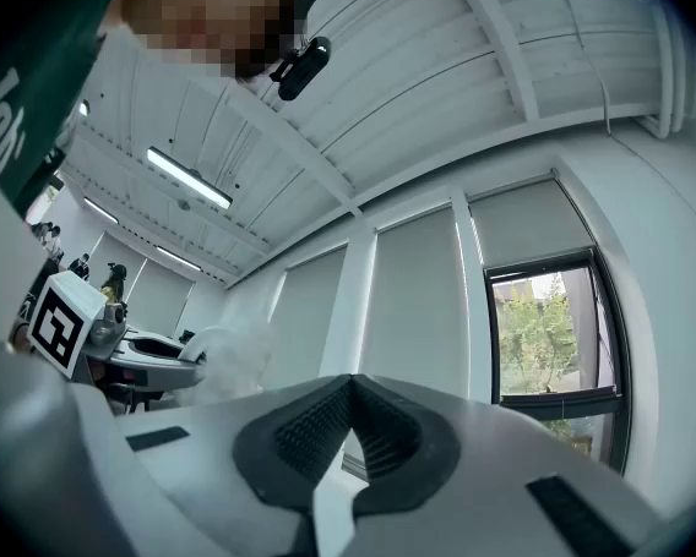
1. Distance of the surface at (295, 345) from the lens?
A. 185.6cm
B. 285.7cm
A. 185.6cm
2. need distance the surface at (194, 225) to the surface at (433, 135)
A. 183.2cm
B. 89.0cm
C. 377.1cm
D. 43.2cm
C. 377.1cm
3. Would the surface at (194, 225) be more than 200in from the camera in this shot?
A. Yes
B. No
B. No
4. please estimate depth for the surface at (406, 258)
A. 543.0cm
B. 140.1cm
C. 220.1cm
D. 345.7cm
B. 140.1cm
